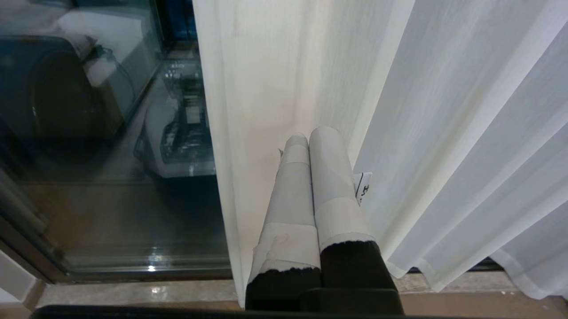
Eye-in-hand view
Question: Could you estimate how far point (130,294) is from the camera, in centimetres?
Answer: That's 98.3 centimetres.

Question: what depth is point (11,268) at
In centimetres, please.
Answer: 89.1 centimetres.

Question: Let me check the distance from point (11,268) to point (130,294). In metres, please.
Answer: Somewhere around 0.363 metres.

